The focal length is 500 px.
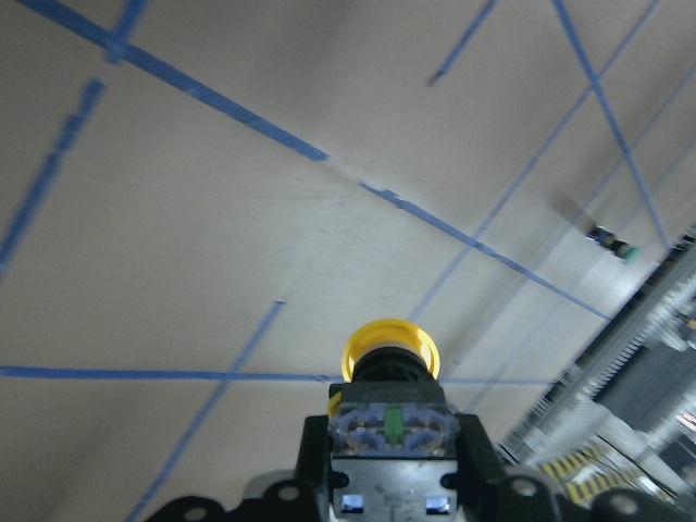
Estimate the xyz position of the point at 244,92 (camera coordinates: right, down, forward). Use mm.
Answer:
(-73, -116, 343)

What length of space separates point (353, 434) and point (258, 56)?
27.7cm

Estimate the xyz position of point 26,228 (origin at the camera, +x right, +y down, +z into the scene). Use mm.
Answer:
(-199, -21, 309)

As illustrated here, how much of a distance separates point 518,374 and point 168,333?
0.933 meters

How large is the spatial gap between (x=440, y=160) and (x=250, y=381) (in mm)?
310

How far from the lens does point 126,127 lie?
0.310m

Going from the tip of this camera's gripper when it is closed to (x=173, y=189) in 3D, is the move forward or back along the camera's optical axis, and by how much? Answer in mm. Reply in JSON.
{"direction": "forward", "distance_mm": 194}

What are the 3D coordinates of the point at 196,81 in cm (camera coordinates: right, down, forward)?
(-9.8, -11.5, 31.9)

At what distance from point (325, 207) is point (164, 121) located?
0.559 ft

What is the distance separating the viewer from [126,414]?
1.511 ft

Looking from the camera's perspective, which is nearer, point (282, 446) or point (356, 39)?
point (356, 39)

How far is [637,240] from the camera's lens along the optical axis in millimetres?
1120

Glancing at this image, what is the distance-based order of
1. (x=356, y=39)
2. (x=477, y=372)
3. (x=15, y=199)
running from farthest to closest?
(x=477, y=372) > (x=356, y=39) > (x=15, y=199)

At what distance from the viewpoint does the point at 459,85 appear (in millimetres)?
469

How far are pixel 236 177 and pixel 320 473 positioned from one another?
0.293 metres

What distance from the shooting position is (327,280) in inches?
20.62

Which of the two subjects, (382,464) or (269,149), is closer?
(382,464)

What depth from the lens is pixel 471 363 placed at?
93.2cm

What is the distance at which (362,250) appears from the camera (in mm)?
531

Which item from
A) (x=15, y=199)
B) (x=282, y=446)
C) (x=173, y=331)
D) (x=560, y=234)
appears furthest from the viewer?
(x=560, y=234)

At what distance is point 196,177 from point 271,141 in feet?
0.204

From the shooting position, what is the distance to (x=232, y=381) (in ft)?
1.729

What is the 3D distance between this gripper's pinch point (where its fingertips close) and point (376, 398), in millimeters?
20

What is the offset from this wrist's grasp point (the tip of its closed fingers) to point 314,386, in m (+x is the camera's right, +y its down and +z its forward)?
(-0.058, 0.099, 0.477)

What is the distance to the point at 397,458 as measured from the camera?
0.129 metres

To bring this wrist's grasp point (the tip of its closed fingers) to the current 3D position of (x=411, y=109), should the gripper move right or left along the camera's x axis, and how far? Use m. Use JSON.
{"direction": "right", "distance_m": 0.042}

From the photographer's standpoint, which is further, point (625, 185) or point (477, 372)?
point (477, 372)
